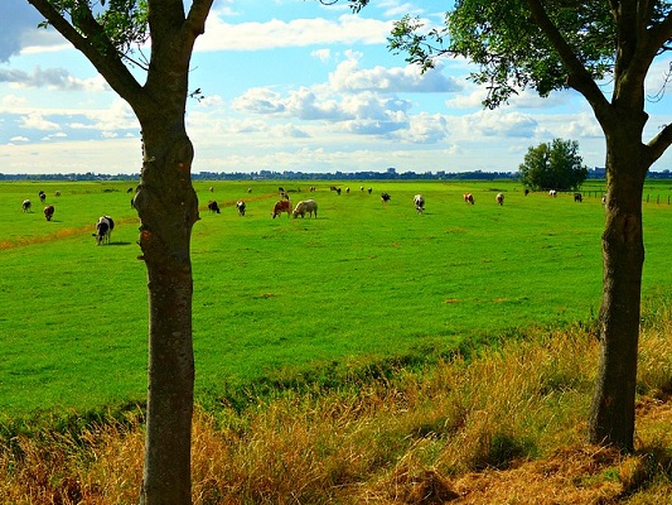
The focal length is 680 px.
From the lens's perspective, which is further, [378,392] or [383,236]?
[383,236]

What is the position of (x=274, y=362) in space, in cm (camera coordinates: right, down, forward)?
(-171, 309, 1932)

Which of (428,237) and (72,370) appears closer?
(72,370)

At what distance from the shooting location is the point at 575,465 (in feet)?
29.6

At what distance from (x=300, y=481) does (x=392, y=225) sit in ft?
166

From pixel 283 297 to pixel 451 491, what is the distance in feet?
68.0

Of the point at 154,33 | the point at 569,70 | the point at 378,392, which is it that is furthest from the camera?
the point at 378,392

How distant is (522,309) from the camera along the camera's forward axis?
25.6 metres

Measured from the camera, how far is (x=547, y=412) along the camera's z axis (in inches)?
444

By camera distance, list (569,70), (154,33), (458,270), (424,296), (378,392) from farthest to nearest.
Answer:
(458,270)
(424,296)
(378,392)
(569,70)
(154,33)

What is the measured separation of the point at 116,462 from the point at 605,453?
655cm

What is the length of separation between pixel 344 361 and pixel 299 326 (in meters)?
5.01

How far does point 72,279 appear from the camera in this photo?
114 feet

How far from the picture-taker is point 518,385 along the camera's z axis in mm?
13026

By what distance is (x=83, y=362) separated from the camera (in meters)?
20.1

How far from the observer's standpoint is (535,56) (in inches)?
480

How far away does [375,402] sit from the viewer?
13.6m

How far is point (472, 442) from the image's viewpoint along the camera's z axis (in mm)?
10349

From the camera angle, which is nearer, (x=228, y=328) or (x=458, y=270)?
(x=228, y=328)

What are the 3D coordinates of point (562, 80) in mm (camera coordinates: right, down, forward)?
(4118, -3119, 12189)

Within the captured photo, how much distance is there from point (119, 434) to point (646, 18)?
11.0 metres

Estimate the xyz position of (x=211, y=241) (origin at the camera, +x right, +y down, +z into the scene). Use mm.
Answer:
(-8737, -766, 48473)

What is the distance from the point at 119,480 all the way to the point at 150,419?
2.57m
